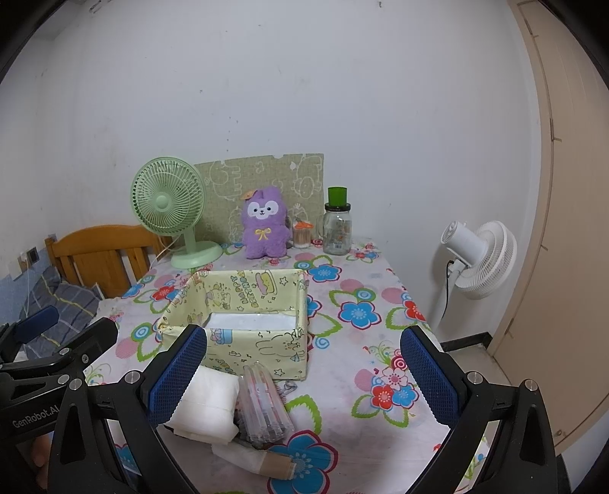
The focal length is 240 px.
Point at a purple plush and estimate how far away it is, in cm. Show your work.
Pixel: (267, 234)
Edges: (242, 223), (285, 221)
Size in pixels = sqrt((285 - 242)^2 + (223 - 221)^2) = 43 px
Actual size: about 12.6 cm
Distance from the camera = focal length * actual size / size in pixels = 240 * 12.6 / 43 = 70.3 cm
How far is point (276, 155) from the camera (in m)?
0.68
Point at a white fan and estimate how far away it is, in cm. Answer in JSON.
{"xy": [485, 252], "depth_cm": 59.4}
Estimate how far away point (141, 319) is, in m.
0.41
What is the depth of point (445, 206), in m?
0.74
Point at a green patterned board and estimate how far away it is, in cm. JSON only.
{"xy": [297, 174], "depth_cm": 70.5}
